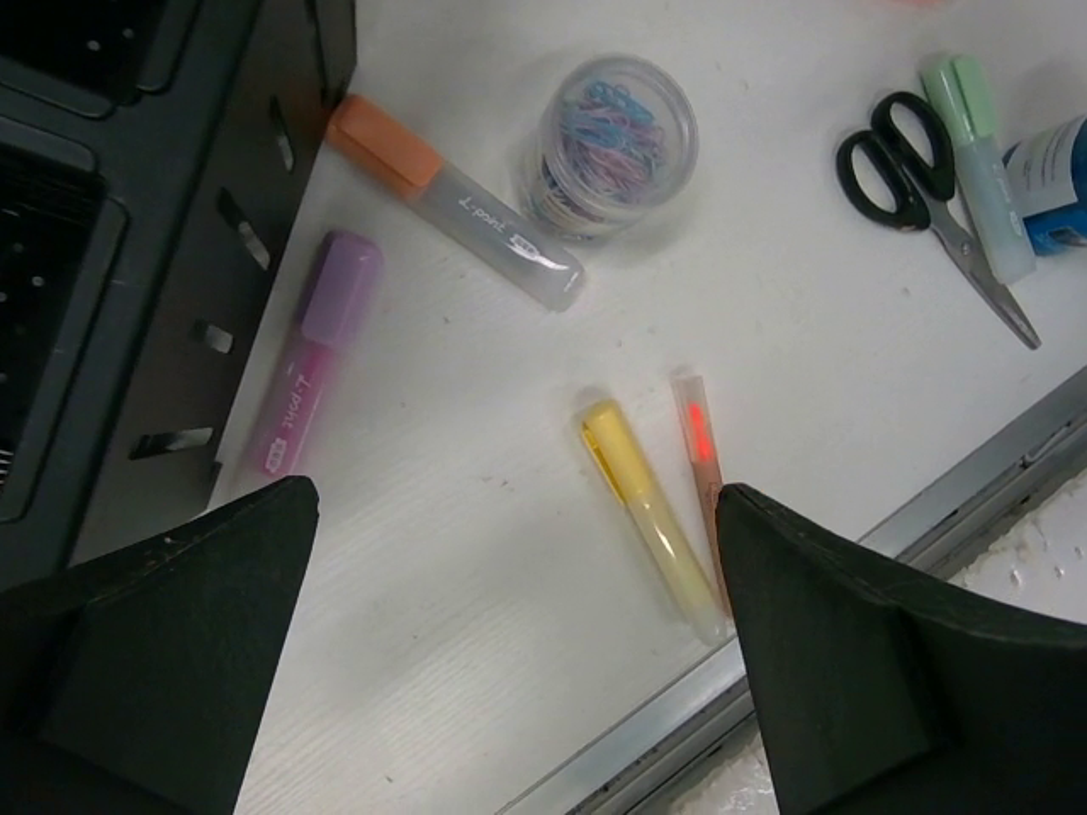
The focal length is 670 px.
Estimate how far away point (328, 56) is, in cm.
21.5
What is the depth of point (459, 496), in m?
0.28
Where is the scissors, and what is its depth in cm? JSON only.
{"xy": [923, 187], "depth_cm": 33.2}
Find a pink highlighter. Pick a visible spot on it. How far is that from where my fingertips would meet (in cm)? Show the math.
Where the fingertips would meet: at (512, 493), depth: about 14.9 cm
Pink highlighter: at (349, 267), depth: about 25.4 cm
Forward = object depth - fingertip depth = 25.4 - 14.9 = 10.5 cm
Right of the fingertips: about -6.6 cm
Down from the fingertips: about -7.5 cm
Total distance = sqrt(forward^2 + right^2 + down^2) = sqrt(10.5^2 + (-6.6)^2 + (-7.5)^2) = 14.5 cm
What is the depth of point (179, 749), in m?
0.10
